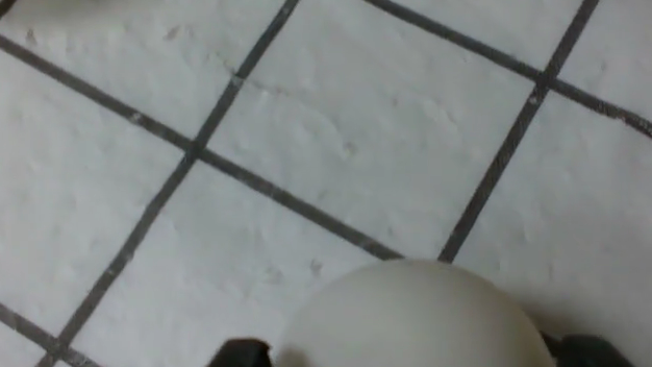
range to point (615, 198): 15.2 centimetres
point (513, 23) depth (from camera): 16.5 centimetres
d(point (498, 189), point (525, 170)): 0.6 centimetres
